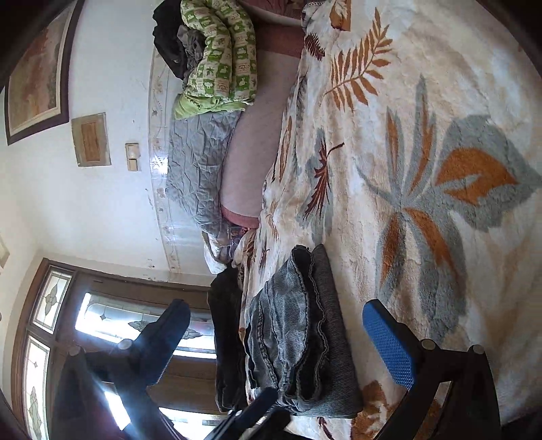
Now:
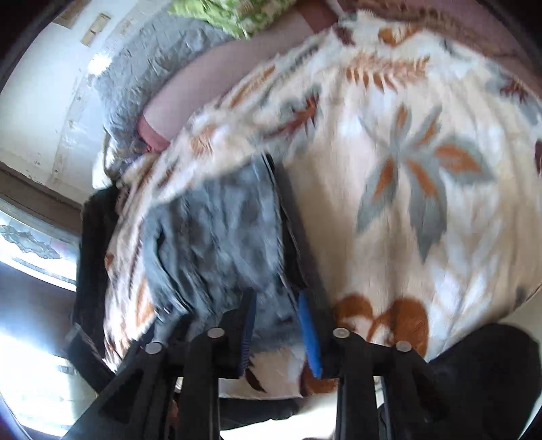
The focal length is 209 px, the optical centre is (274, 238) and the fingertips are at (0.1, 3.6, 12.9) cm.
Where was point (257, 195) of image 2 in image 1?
[294, 299]
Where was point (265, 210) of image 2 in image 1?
[300, 312]
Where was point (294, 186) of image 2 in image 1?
[332, 269]
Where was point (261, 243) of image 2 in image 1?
[294, 343]
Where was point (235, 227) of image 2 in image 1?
[285, 328]
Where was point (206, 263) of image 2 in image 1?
[273, 352]
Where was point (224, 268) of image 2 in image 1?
[281, 357]
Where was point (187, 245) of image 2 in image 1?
[260, 339]
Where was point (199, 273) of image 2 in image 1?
[270, 360]
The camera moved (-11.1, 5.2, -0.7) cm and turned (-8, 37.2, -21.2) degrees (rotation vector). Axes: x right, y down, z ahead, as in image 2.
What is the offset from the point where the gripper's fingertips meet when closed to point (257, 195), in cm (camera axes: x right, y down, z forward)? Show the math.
Same point in image 1: (294, 299)
Lens distortion: small
With the camera's turn undone = (294, 299) rotated by (8, -37.2, 21.2) degrees = (126, 252)
Disparity in x = 126 - 257 = -131 px
Pixels from centre = 126 - 274 = -148 px
Depth = (focal length * move right - pixels from centre * move ahead) / disparity = (209 * (-11.1) - (-148) * (-0.7)) / (-131) = (-2319.9 - 103.6) / (-131) = -2423.5 / (-131) = 18.5 cm
Right of the camera = (x - centre x) * depth / focal length = (257 - 274) * 18.5 / 209 = -1.5 cm
Down from the camera = (y - centre y) * depth / focal length = (195 - 238) * 18.5 / 209 = -3.8 cm
From the fingertips = (right, down, depth) - fingertips = (-1.5, -3.8, 18.5) - (0.1, 3.6, 12.9) = (-1.6, -7.4, 5.6) cm
Would the fingertips close on that exact spot? no
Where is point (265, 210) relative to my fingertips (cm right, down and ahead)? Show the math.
Same point in image 1: (300, 312)
Lens distortion: small
With the camera's turn undone = (300, 312) rotated by (8, -37.2, 21.2) degrees = (128, 268)
Disparity in x = 128 - 265 = -137 px
Pixels from centre = 128 - 274 = -146 px
Depth = (focal length * move right - pixels from centre * move ahead) / disparity = (209 * (-11.1) - (-146) * (-0.7)) / (-137) = (-2319.9 - 102.2) / (-137) = -2422.1 / (-137) = 17.7 cm
Right of the camera = (x - centre x) * depth / focal length = (265 - 274) * 17.7 / 209 = -0.8 cm
Down from the camera = (y - centre y) * depth / focal length = (210 - 238) * 17.7 / 209 = -2.4 cm
From the fingertips = (right, down, depth) - fingertips = (-0.8, -2.4, 17.7) - (0.1, 3.6, 12.9) = (-0.9, -6.0, 4.8) cm
Would the fingertips close on that exact spot? no
